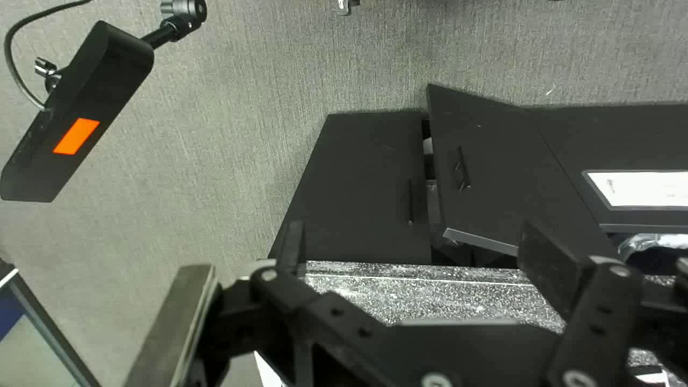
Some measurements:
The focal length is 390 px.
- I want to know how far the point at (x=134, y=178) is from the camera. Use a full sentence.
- The camera's distance to the point at (x=134, y=178) comes out to 1.85m.
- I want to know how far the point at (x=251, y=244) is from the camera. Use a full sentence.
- The camera's distance to the point at (x=251, y=244) comes out to 1.94m.
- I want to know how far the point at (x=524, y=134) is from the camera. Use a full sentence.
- The camera's distance to the point at (x=524, y=134) comes out to 1.06m.
